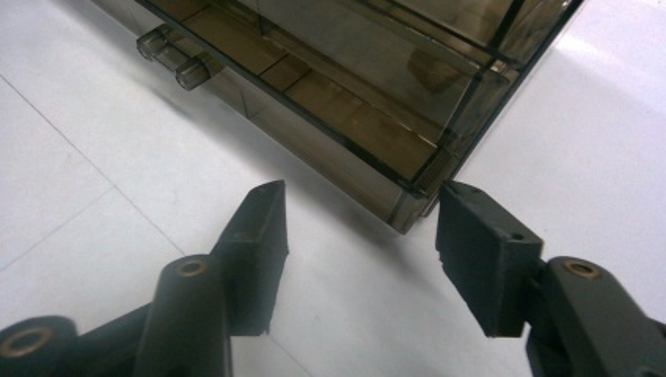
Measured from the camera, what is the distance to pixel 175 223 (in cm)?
12.6

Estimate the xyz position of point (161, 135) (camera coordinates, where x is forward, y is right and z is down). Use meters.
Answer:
(0.144, -0.072, -0.022)

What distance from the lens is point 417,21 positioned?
7.8 cm

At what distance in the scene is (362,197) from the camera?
12.5cm

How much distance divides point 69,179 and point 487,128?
0.149 m

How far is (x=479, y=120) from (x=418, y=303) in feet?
0.214

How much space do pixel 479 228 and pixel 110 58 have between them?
180mm

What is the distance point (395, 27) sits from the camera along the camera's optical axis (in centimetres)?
8.4

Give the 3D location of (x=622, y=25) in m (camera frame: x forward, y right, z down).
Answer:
(0.199, 0.170, -0.095)

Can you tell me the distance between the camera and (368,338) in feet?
0.363

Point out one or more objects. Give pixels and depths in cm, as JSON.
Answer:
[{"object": "knobs", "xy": [176, 62], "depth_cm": 13.2}]

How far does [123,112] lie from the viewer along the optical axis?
14.9 cm

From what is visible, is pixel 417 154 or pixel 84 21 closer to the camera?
pixel 417 154

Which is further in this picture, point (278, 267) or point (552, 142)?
point (552, 142)

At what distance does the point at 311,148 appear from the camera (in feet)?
0.349

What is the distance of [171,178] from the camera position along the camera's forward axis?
5.30 inches

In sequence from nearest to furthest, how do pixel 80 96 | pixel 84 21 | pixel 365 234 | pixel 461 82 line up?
pixel 461 82 → pixel 365 234 → pixel 80 96 → pixel 84 21

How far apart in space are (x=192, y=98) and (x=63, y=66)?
0.066m
